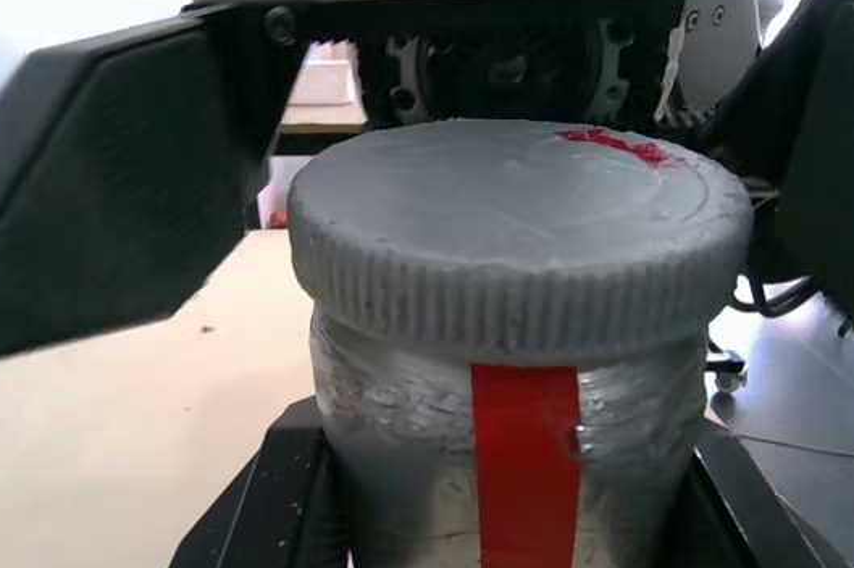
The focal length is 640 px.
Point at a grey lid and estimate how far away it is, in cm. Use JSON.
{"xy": [530, 244], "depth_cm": 5.6}
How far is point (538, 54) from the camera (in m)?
0.102
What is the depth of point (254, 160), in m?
0.090
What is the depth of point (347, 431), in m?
0.067
